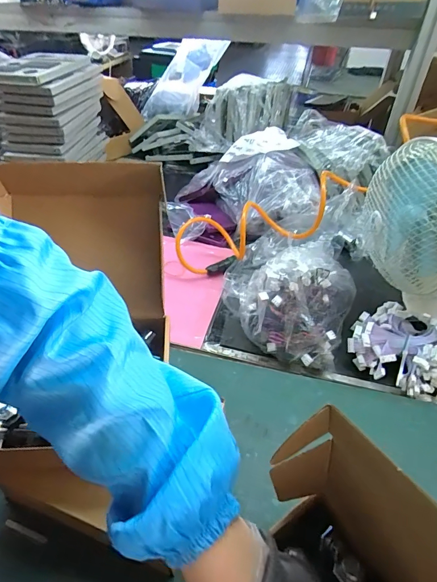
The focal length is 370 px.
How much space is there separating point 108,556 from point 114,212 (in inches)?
15.20

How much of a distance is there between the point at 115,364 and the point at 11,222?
107 mm

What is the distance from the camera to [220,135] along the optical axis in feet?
3.231

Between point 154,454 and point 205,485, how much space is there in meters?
0.035

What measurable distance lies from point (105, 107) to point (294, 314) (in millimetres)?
968

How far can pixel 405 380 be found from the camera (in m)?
0.538

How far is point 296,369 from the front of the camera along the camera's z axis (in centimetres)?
57.2

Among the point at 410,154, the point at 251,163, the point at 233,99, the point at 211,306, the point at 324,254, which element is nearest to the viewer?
the point at 410,154

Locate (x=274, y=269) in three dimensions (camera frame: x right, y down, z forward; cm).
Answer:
(8.6, -3.4, 57.1)

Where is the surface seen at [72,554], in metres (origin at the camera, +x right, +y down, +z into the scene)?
(-0.152, 0.272, 0.384)

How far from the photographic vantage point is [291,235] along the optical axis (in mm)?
701

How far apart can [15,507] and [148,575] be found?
0.548 feet

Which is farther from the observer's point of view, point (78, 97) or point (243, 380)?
point (78, 97)

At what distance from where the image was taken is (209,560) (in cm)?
22.6

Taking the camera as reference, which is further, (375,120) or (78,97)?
(375,120)

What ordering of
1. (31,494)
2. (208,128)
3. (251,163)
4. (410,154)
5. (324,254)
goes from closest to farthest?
(31,494) → (410,154) → (324,254) → (251,163) → (208,128)

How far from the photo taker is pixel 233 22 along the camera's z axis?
0.842 m

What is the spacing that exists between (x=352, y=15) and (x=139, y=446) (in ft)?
3.158

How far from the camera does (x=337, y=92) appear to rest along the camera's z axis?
7.306 ft

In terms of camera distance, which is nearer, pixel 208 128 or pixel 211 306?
pixel 211 306

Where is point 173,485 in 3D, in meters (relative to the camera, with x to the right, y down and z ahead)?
(-0.026, 0.111, 0.214)

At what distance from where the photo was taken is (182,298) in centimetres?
72.5

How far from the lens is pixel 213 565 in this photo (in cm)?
22.6
